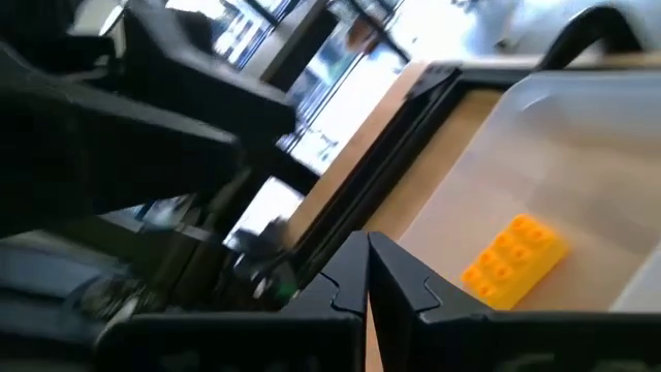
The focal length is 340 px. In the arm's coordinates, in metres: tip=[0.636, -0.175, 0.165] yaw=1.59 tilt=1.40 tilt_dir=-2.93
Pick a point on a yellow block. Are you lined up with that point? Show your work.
Yellow block: pixel (527, 249)
Spot straight below the gripper: (370, 243)
Error right in the image: about 0.017 m
Error up in the image: about 0.074 m
Image right, in the arm's axes = (cos(yaw), sin(yaw)) = (cos(1.59), sin(1.59)) = (-0.019, 1.000)
Image up, in the arm's axes = (-sin(yaw), cos(yaw)) = (-1.000, -0.019)
Move = error right * image right + error up * image up = 0.017 * (-0.019, 1.000) + 0.074 * (-1.000, -0.019) = (-0.074, 0.016) m
Goal = tip + move = (0.636, -0.175) + (-0.074, 0.016) = (0.562, -0.159) m
Distance to move = sqrt((-0.074)^2 + 0.016^2) = 0.076 m
Lined up (within 0.02 m)? 0.076 >= 0.02, so no
